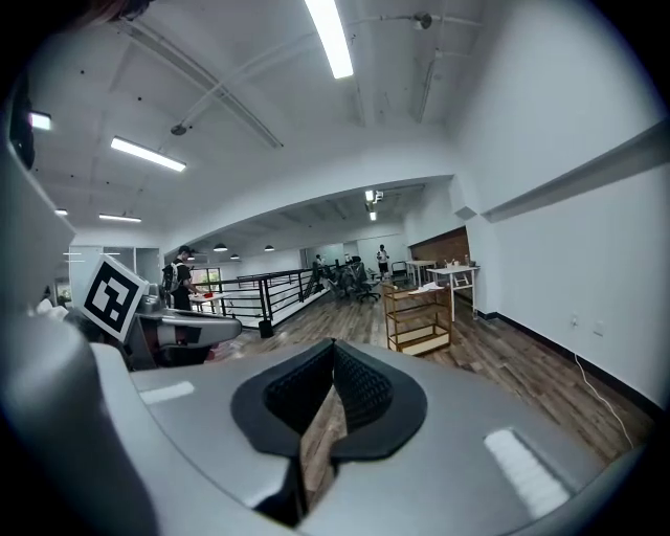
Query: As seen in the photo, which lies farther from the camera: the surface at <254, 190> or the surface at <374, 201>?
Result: surface at <374, 201>
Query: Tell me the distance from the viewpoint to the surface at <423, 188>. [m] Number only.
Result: 3.69
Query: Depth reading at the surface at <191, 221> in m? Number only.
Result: 3.32
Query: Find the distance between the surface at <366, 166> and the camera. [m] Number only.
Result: 2.12
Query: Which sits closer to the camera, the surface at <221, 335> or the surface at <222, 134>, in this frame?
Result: surface at <221, 335>
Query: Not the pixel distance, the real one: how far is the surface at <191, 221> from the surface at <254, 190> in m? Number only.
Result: 2.47
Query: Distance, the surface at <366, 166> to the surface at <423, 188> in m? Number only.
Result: 2.51
